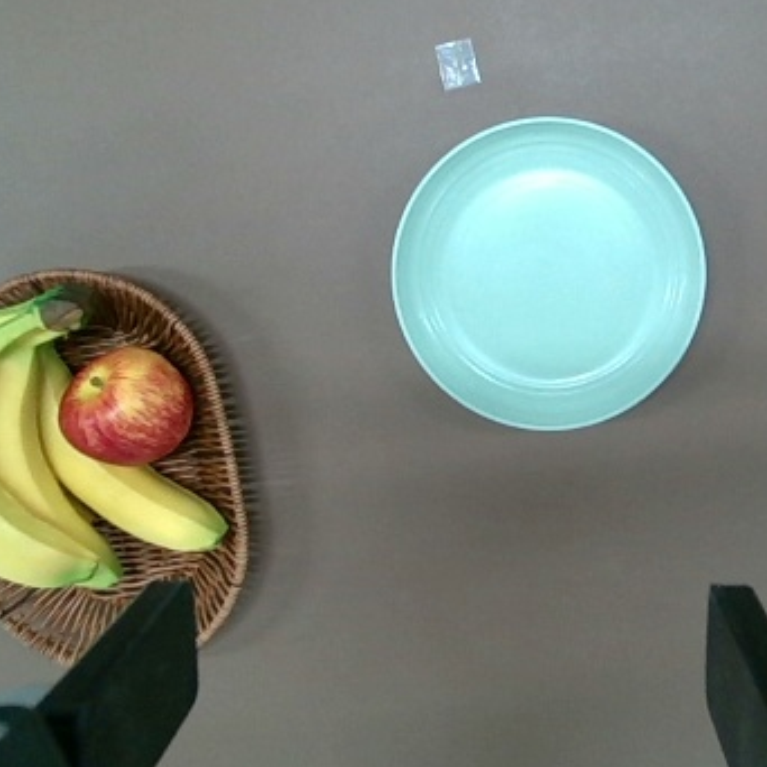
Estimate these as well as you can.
Please tell me the depth of the small pale scrap as seen from the camera. Reply in plain English.
Depth: 56.2 centimetres.
Which way is the pale mint-green plate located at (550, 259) from the fingertips, left or right, and how far? Reply in plain English.
Close to 3.6 centimetres right.
Up or down, going by the wrist camera, to point the end effector at the pale mint-green plate? Reply in plain English.
Up, in the image.
how far to strafe and how far to raise or lower to aim at the small pale scrap
Reply in plain English.
Just 2.6 centimetres left and 16.7 centimetres up.
Approach-axis distance from fingertips to the pale mint-green plate, please. Reply in plain English.
That'd be 40.5 centimetres.
